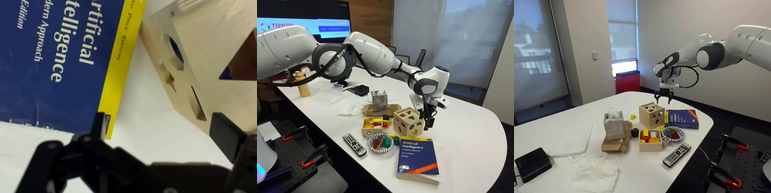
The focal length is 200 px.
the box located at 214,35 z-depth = 6.1 in
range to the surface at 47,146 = 4.1 in
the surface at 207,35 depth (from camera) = 6.1 in
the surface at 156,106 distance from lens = 10.6 in
